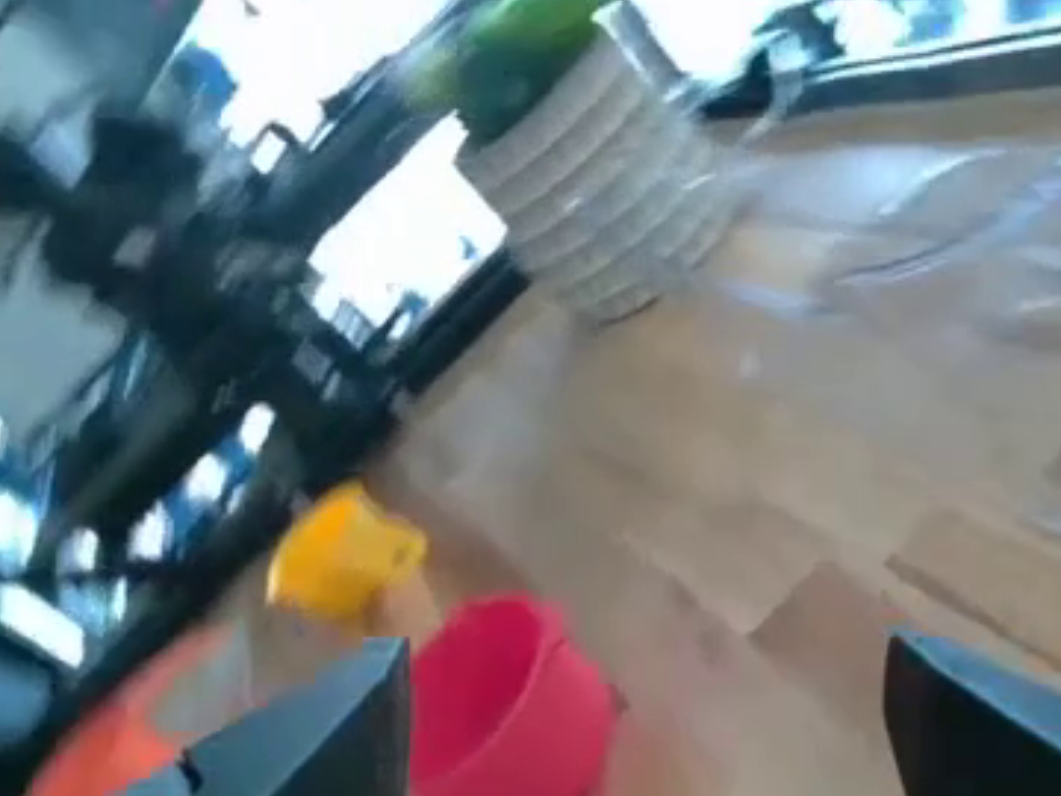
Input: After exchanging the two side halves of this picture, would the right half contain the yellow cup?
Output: Yes
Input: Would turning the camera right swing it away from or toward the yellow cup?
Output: Away from
